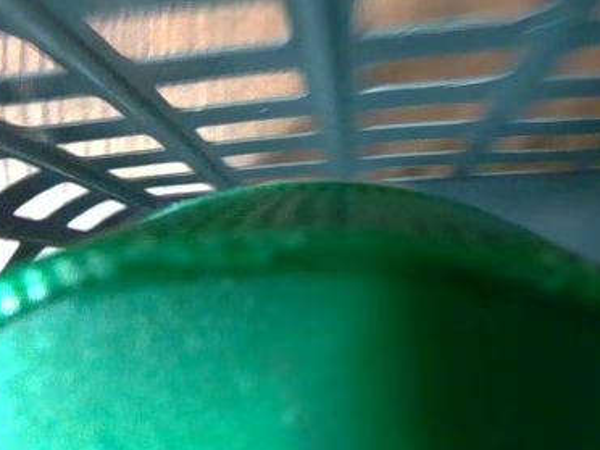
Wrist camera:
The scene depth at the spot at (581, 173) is 164 millimetres.
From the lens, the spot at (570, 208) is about 166 millimetres away.
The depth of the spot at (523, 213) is 167 millimetres.
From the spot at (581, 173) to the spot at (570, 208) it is 12 millimetres.
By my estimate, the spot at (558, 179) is 166 millimetres from the camera.
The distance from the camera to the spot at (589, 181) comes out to 165 millimetres.
